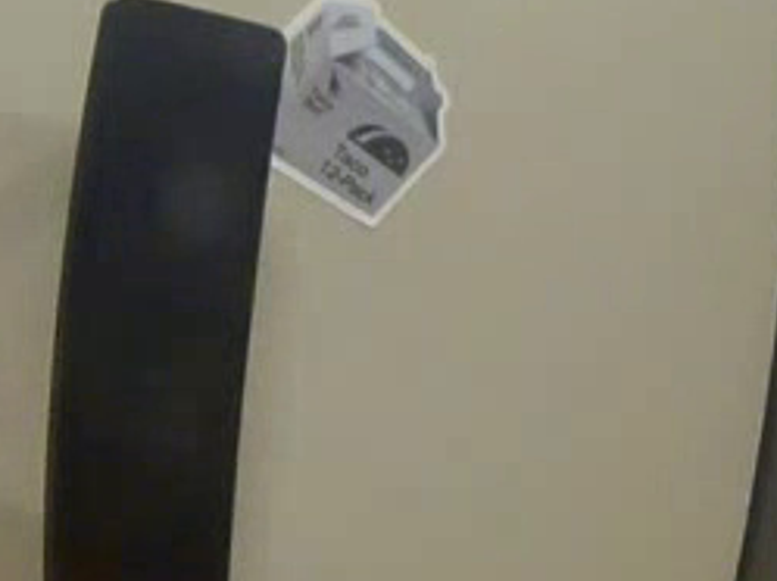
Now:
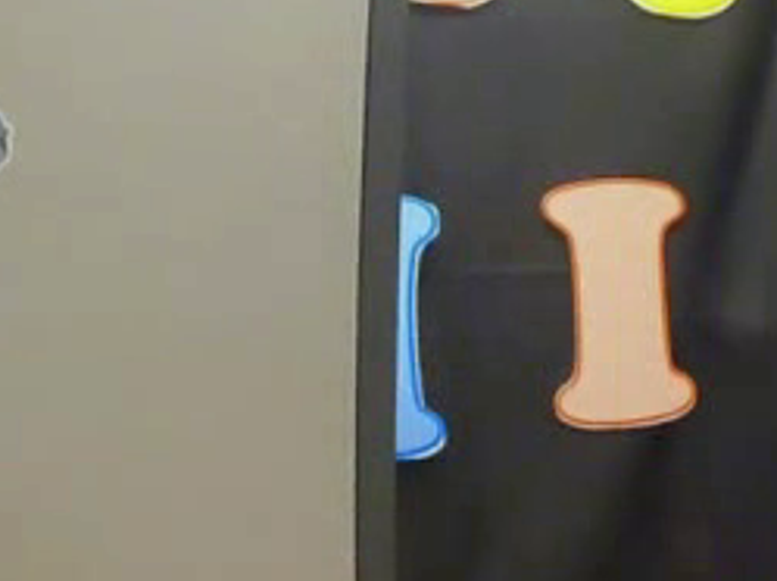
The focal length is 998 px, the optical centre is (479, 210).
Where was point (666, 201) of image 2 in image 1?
out of view
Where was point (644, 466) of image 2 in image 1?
hidden
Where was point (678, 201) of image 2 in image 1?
out of view
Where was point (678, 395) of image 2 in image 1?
out of view
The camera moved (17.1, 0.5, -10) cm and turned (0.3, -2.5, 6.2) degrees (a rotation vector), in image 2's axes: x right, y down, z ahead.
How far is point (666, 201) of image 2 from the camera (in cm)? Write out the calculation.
Same point in image 1: out of view, so can't triangulate
Depth: about 108.9 cm
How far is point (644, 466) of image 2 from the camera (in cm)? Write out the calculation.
Same point in image 1: hidden, so can't triangulate
Depth: about 103.5 cm
